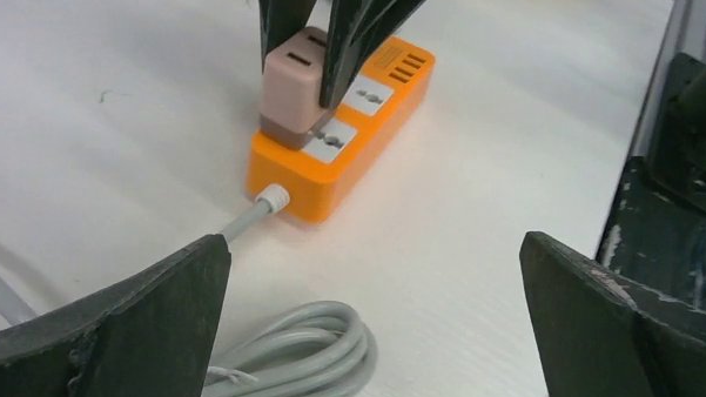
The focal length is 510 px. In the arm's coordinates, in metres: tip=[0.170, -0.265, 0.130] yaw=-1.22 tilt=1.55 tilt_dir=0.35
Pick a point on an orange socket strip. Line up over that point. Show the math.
Orange socket strip: pixel (320, 172)
Where the gripper would land: (332, 348)
Error right in the image ≈ -0.013 m
Error up in the image ≈ 0.079 m
Image right, in the arm's axes = (cos(yaw), sin(yaw)) = (cos(-1.22), sin(-1.22)) = (0.344, -0.939)
Image up, in the arm's axes = (-sin(yaw), cos(yaw)) = (0.939, 0.344)
Move = error right × image right + error up × image up = -0.013 × (0.344, -0.939) + 0.079 × (0.939, 0.344) = (0.070, 0.039) m
Target = tip + move = (0.170, -0.265) + (0.070, 0.039) = (0.240, -0.226) m
Length of the move = √(0.070² + 0.039²) = 0.080 m
Lined up before moving (within 0.02 m)? 0.080 ≥ 0.02, so no
